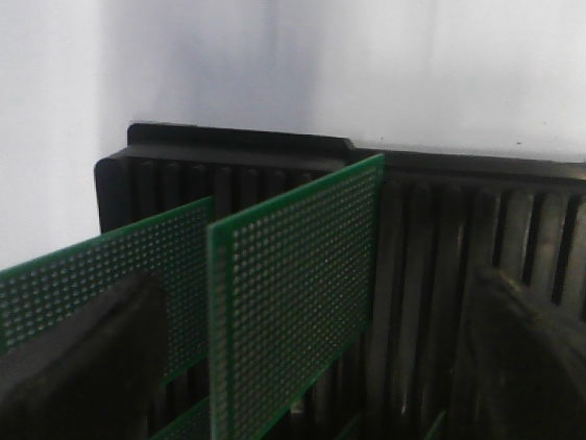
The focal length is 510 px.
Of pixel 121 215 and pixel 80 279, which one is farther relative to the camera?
pixel 121 215

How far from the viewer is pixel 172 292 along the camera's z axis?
0.17m

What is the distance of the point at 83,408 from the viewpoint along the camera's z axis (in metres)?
0.08

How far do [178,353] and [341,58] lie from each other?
0.391ft

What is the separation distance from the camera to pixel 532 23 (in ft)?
0.55

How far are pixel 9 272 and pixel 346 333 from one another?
93mm

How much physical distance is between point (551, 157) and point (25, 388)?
0.560 ft

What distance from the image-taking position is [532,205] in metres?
0.15

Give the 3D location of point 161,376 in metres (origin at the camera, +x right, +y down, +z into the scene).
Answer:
(-0.028, 0.033, 0.111)

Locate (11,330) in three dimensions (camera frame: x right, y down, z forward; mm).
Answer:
(-67, 26, 127)

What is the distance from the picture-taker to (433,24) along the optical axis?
0.579 feet

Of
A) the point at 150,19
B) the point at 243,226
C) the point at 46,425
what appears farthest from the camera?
the point at 150,19

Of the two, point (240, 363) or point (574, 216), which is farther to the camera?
point (574, 216)

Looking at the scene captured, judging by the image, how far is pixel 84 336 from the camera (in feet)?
0.27

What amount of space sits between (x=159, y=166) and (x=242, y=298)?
8.5 cm

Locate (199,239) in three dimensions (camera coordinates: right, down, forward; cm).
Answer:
(-3.1, 0.6, 17.3)

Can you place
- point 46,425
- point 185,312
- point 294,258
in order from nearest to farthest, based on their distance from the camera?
1. point 46,425
2. point 294,258
3. point 185,312

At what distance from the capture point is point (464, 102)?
0.18 metres

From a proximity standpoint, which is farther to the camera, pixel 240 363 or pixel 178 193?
pixel 178 193

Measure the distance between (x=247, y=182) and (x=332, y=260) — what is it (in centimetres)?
4.4

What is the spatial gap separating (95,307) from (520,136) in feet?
0.49

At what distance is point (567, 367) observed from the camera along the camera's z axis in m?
0.08

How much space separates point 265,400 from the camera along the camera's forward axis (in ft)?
0.41
